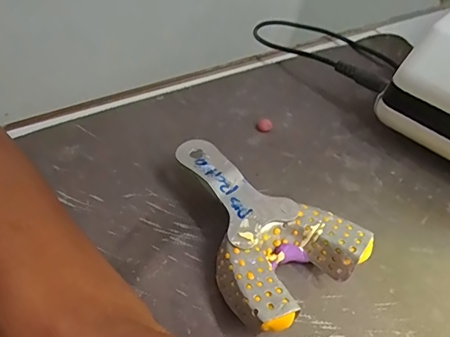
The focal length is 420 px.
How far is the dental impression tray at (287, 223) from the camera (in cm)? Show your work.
Edge pixels: (175, 149), (369, 257)
Actual span ≈ 10.5 cm
Span in the image = sqrt((369 - 175)^2 + (257 - 149)^2) = 222 px
Depth = focal length * actual span / span in the image = 420 * 10.5 / 222 = 19.9 cm
